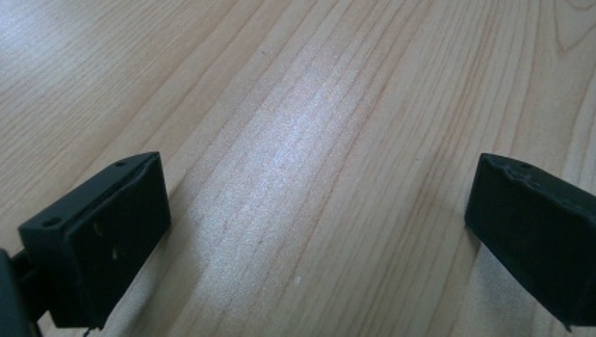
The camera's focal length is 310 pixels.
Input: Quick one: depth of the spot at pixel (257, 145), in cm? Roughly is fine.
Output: I'd say 11 centimeters.
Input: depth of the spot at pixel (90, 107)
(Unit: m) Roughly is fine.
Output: It's about 0.11 meters away.
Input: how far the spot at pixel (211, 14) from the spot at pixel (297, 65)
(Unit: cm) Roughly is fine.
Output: 5 centimeters or so.
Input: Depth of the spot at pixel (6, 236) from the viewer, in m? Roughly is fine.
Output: I'd say 0.09 meters.
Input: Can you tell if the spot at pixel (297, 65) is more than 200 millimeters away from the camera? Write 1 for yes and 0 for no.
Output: 0
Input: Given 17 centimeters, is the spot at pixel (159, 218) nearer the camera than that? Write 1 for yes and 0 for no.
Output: 1
